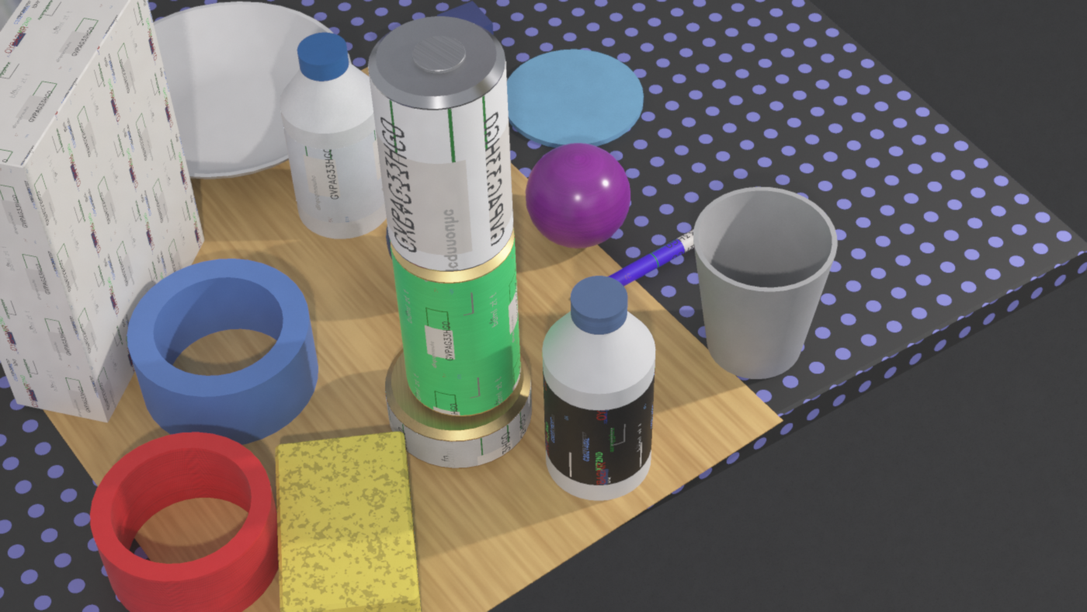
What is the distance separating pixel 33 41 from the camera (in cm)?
97.9

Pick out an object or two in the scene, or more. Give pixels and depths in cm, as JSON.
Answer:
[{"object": "ball", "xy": [578, 195], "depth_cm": 111.3}, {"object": "can", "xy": [460, 333], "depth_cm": 97.1}]

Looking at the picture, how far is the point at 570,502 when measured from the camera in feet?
3.387

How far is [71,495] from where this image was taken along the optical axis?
1043 millimetres

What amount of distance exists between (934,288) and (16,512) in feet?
1.873

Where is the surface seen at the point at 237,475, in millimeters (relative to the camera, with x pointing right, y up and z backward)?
(-171, -94, -1007)

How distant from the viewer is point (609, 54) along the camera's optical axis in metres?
1.286

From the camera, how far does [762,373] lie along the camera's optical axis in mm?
1084

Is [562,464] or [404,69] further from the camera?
[562,464]

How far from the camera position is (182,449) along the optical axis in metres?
1.004

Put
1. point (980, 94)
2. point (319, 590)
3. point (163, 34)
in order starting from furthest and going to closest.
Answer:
1. point (980, 94)
2. point (163, 34)
3. point (319, 590)

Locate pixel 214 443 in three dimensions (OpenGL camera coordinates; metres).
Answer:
(-0.183, -0.077, -1.005)

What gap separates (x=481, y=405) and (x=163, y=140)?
254 mm

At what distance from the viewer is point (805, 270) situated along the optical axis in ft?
3.542

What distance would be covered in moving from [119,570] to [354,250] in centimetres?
29.2

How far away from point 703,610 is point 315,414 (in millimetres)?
699

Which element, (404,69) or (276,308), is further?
(276,308)

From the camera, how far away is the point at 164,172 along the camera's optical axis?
1.090 m
